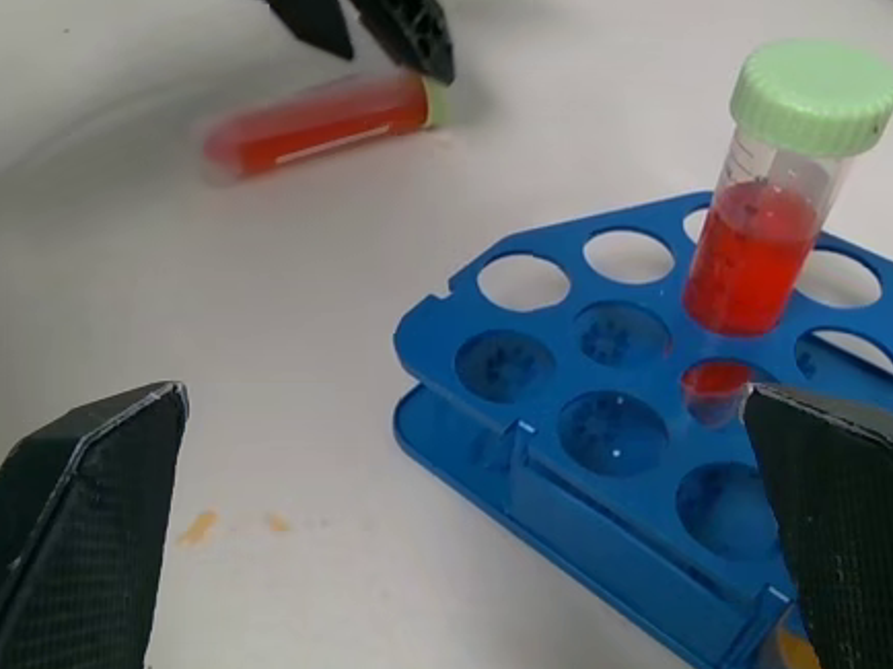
**Question:** What's the camera's distance to the green cap at (809, 97)? I need it in centimetres.
**Answer:** ~18.0 centimetres

**Question:** Find the true width of the green cap at (809, 97). I need it in centimetres.
**Answer:** ~3.3 centimetres

